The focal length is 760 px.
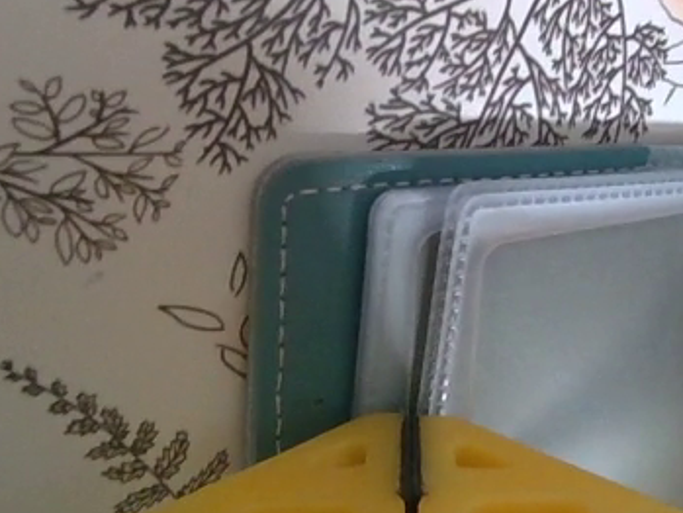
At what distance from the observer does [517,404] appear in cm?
10.2

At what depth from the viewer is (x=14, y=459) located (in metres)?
0.083

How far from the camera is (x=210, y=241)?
84mm

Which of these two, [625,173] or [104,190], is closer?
[104,190]

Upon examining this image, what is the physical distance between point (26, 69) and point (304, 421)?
0.167ft

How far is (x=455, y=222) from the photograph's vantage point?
8.9cm

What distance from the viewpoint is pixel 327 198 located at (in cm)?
8.6

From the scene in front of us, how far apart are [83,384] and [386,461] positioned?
3.3 centimetres

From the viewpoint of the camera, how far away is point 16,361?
80 mm

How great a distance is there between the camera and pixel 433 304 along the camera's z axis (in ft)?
0.303

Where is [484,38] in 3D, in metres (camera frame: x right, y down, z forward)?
(0.017, -0.027, 0.090)

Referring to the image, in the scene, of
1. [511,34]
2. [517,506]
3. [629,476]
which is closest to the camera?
[517,506]

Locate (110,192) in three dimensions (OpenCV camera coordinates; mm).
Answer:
(-23, -6, 77)

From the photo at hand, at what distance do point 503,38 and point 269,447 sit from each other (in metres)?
0.057

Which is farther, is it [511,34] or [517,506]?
[511,34]

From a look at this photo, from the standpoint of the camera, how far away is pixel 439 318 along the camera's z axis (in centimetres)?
9.2

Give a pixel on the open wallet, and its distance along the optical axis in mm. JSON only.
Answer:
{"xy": [302, 292], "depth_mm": 89}
